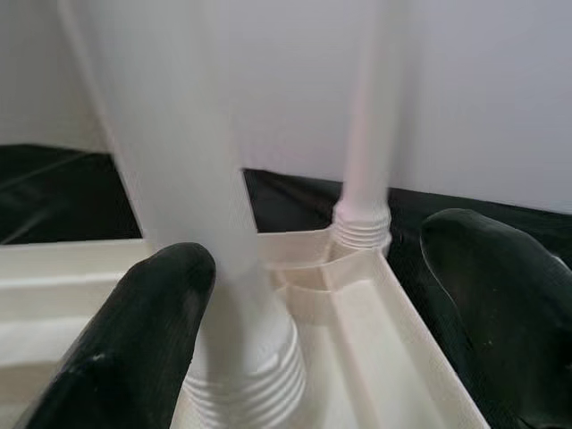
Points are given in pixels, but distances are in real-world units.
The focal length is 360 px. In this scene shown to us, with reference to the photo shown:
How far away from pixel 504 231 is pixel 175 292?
2.78 inches

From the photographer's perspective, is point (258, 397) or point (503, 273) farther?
point (258, 397)

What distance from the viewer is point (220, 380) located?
0.119 m

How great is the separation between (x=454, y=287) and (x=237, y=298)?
0.064 m

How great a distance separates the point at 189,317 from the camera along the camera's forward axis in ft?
0.252

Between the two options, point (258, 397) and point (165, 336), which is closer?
point (165, 336)

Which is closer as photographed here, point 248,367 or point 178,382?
point 178,382

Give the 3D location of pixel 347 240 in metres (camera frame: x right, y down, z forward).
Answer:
(0.049, 0.025, 0.290)

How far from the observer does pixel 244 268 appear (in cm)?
11.6

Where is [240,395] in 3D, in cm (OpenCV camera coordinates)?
(-1.5, 6.2, 12.0)

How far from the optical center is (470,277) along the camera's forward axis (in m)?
0.076

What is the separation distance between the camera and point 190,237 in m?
0.102

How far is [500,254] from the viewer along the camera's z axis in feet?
0.233

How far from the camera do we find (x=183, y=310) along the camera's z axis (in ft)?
0.245

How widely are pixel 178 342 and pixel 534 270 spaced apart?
0.222 ft

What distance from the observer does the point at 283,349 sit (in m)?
0.134

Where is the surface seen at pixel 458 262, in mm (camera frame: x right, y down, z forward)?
(39, 12, 82)

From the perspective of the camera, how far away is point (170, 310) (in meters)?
0.071

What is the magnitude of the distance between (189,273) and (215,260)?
20 mm

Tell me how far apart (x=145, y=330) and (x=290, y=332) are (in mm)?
88
